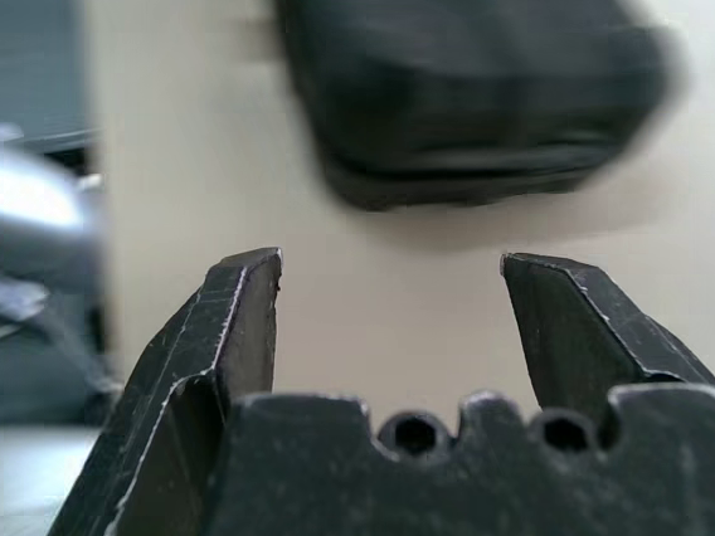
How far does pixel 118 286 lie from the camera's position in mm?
166

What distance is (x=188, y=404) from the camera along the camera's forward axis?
6.1cm

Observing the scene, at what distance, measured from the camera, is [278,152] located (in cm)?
19.8

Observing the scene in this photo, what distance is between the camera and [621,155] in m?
0.184

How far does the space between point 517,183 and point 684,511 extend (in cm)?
14.9

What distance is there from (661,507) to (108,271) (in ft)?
0.542

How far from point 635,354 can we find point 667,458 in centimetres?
1.4

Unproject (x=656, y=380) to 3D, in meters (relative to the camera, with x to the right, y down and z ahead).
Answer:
(0.037, 0.014, 0.061)

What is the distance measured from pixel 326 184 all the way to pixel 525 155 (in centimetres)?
7.4

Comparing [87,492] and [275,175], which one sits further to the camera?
[275,175]

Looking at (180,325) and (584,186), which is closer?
(180,325)

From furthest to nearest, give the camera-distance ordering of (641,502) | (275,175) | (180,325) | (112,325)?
1. (275,175)
2. (112,325)
3. (180,325)
4. (641,502)

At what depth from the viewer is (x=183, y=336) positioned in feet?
0.220

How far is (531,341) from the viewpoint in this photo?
93 mm

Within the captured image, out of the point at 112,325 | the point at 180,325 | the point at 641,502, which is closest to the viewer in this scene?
the point at 641,502

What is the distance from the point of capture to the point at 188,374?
0.200 feet

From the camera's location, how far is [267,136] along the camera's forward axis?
0.658 ft

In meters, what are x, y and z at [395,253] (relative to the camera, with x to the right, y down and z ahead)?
(0.014, -0.005, 0.181)

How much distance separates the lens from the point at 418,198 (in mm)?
183

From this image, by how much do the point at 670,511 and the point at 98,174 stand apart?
0.636ft

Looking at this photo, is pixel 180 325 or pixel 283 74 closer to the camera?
pixel 180 325

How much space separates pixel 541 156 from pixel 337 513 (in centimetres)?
15.8

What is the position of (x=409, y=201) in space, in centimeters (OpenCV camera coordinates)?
(2.0, -2.5, 18.6)
